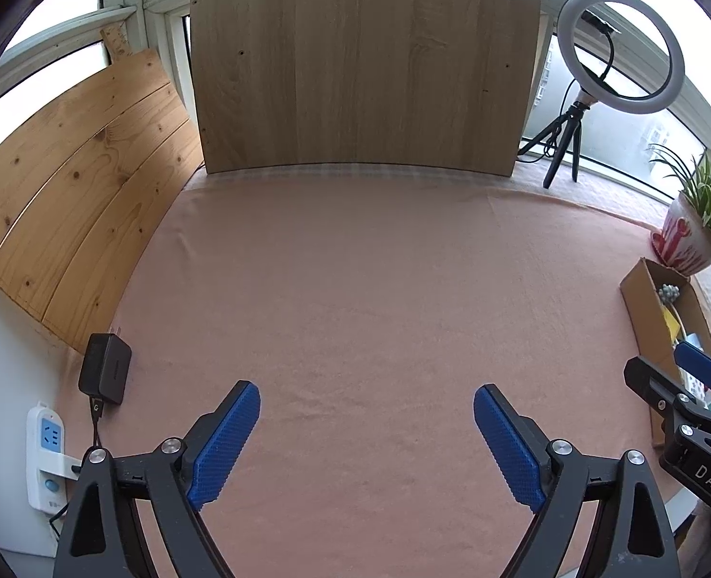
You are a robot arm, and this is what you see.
Prompt: I want to know how far the spot at pixel 338,533 is from the camera.
Response: 6.6 inches

Prompt: I want to know how far the spot at pixel 557,458 is from the camera.
Response: 2.2 inches

Prompt: I want to know how far the spot at pixel 215,269 is from the camera.
Response: 12.6 inches

Prompt: I want to know how far the spot at pixel 292,176 is from the camera.
Response: 17.1 inches

